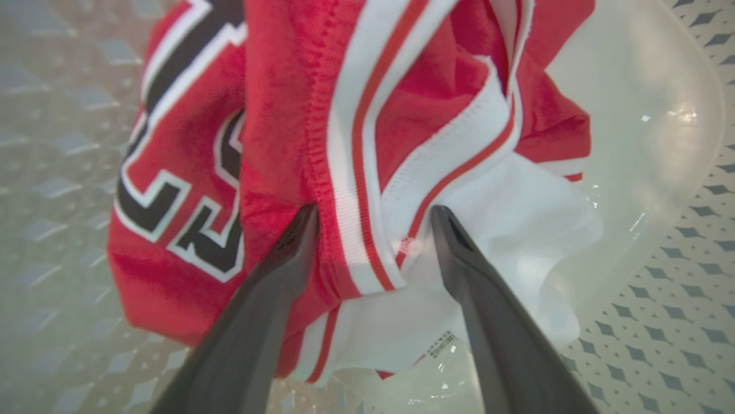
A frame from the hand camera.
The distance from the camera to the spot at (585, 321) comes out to 156 mm.
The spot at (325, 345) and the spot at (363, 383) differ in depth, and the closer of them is the spot at (325, 345).
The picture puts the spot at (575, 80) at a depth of 148 mm.
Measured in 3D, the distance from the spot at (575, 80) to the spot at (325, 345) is 180 mm.
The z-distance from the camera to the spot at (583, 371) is 143 mm.
